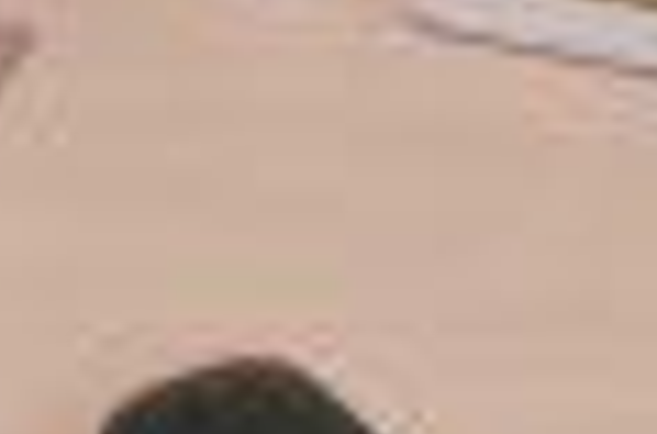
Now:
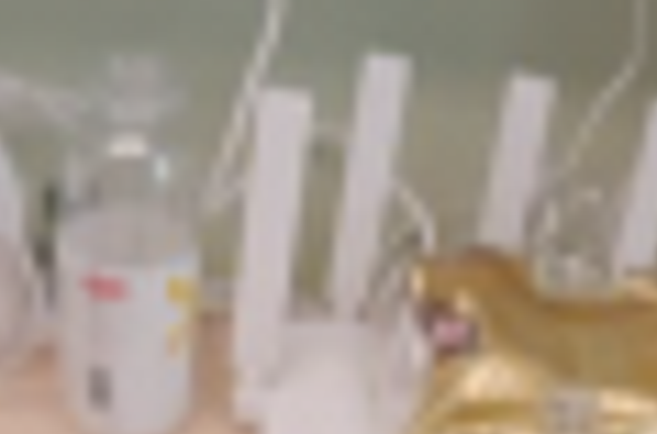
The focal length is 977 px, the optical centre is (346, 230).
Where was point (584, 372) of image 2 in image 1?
out of view
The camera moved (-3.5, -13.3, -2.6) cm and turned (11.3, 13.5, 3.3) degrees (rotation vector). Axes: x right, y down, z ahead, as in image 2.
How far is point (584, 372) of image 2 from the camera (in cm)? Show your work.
Same point in image 1: out of view, so can't triangulate
Estimated depth: about 42.1 cm
